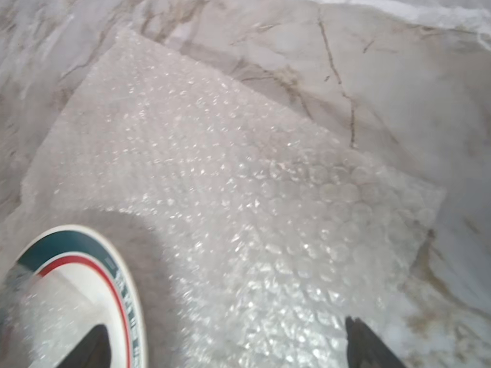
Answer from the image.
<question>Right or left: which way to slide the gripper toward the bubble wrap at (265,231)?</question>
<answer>right</answer>
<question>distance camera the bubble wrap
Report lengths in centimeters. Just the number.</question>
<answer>19.3</answer>
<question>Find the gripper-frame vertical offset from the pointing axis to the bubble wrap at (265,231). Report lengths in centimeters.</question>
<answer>down: 3.6</answer>
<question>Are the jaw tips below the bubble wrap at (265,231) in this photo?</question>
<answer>yes</answer>
